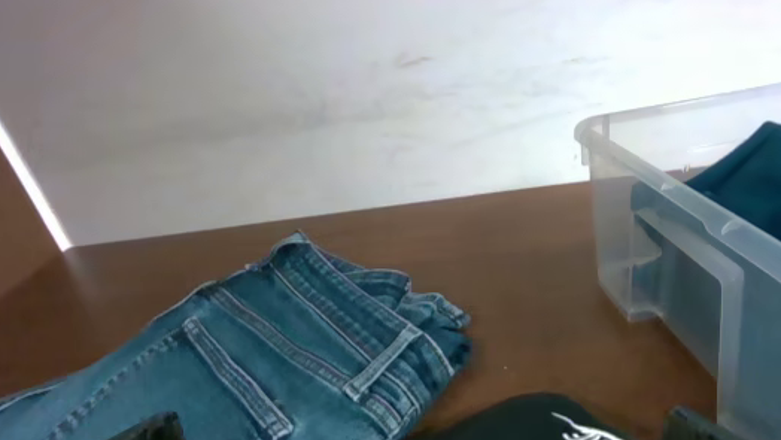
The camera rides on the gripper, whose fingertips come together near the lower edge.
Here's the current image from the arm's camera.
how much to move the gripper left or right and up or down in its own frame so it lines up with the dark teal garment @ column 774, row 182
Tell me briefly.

Move 249 mm right and 26 mm down.

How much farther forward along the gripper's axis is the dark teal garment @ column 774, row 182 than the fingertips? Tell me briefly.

The dark teal garment @ column 774, row 182: 263 mm.

